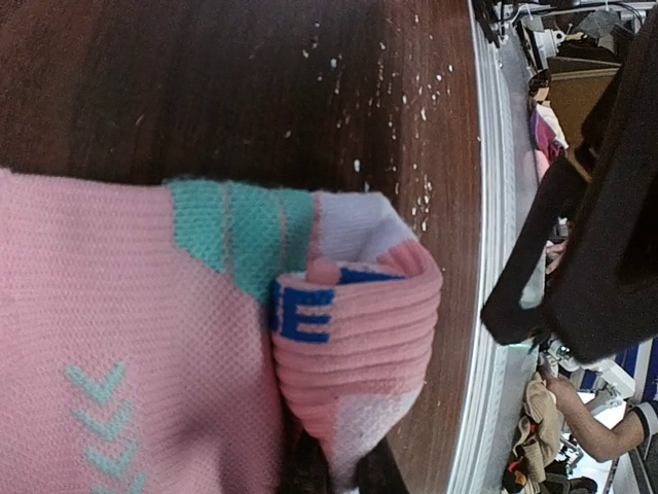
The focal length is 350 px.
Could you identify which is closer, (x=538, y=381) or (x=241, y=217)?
(x=241, y=217)

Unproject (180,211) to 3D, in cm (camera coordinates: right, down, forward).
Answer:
(-3.3, -1.0, 6.8)

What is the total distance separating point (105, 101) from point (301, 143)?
0.060 metres

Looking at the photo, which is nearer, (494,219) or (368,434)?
(368,434)

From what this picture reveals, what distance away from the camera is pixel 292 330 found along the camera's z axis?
2.96 inches

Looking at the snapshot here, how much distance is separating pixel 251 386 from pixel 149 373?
0.025 meters

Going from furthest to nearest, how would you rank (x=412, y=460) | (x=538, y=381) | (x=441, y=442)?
1. (x=538, y=381)
2. (x=441, y=442)
3. (x=412, y=460)

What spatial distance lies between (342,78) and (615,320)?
0.117m

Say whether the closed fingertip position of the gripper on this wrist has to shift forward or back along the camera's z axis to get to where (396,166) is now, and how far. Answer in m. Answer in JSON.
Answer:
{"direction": "forward", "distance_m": 0.056}

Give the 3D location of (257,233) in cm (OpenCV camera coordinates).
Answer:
(-1.9, -0.6, 8.1)

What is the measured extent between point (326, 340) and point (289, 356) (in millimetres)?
10

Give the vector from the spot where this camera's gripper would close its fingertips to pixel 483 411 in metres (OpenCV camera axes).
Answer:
(0.137, 0.093, 0.194)

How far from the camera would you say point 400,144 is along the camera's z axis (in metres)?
0.153

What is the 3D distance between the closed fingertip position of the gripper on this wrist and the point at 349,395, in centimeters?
2.8

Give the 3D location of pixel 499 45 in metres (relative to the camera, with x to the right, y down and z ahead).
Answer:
(0.198, -0.260, 0.341)

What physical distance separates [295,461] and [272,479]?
0.84 inches

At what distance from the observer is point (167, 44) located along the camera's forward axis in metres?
0.066

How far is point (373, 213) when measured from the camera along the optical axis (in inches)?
4.00

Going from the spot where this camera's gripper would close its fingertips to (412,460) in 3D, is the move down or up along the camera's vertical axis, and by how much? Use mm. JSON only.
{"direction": "down", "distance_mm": 64}

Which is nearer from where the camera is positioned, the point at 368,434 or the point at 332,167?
the point at 368,434

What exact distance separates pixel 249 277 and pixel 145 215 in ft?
0.090

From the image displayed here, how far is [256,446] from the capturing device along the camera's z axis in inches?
3.08

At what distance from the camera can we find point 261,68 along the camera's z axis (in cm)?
9.0

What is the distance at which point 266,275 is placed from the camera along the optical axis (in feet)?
0.265

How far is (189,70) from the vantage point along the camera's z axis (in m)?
0.072

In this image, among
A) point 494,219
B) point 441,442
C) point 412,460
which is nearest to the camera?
point 412,460

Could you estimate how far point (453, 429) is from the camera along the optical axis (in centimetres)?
22.7
